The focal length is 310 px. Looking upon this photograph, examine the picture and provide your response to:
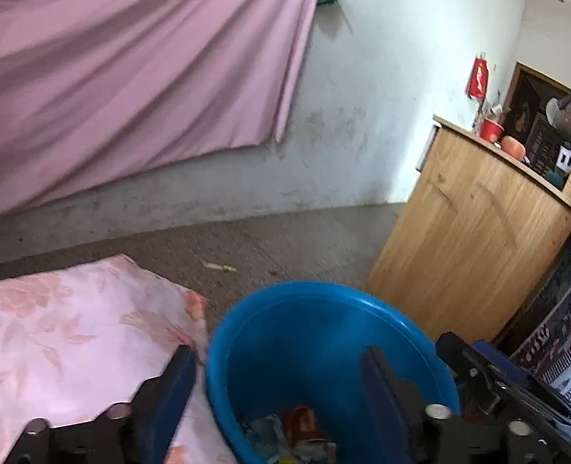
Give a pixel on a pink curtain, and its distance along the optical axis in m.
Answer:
[101, 62], 0.644 m

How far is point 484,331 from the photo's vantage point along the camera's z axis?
0.608 metres

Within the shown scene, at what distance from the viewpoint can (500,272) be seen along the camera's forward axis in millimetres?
571

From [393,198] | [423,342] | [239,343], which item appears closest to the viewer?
[239,343]

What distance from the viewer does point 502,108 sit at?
8.500 ft

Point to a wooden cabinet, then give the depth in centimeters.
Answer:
[473,246], 61.8 centimeters

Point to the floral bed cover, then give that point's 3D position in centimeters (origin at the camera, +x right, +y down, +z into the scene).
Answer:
[76, 335], at (-15.6, 7.2, 17.8)

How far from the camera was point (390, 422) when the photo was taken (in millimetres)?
71

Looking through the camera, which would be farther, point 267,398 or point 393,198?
point 393,198

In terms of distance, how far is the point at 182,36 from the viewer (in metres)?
0.748

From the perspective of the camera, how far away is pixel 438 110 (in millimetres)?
1925

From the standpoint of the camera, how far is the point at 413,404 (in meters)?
0.071

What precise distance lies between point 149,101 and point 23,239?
2.090ft

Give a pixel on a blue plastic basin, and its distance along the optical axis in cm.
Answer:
(299, 325), 37.0 cm

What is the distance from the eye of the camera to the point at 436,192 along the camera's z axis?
67.4 cm

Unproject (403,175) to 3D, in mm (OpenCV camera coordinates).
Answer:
(867, -432, 2120)

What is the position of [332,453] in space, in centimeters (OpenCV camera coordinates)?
(8.4, 36.5, 40.7)

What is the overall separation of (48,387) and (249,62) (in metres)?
1.042

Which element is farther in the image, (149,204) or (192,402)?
(149,204)

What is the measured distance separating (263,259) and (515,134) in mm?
3324

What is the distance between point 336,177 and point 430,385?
1.466 meters
